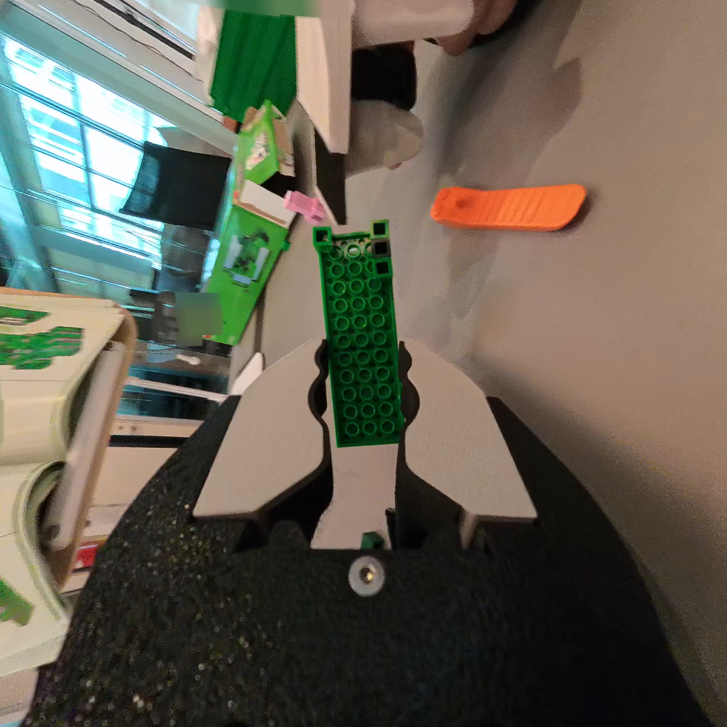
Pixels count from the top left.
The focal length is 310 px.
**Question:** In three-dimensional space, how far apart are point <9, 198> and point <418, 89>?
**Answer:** roughly 590.7 cm

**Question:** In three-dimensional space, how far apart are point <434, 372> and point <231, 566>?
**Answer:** roughly 7.8 cm

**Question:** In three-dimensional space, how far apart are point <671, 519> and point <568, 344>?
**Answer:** roughly 5.4 cm

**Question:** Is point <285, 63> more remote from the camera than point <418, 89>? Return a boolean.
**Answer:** true

